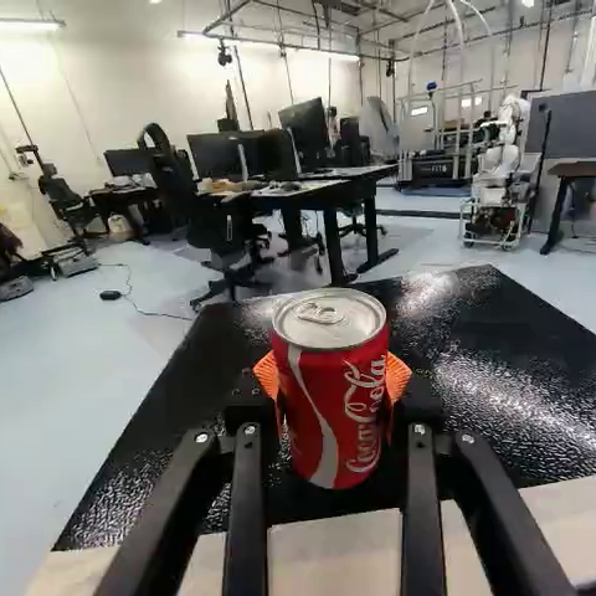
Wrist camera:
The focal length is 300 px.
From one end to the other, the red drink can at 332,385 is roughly 11.4 cm.
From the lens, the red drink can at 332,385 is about 13.6 cm away.
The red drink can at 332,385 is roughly 5.3 cm across.
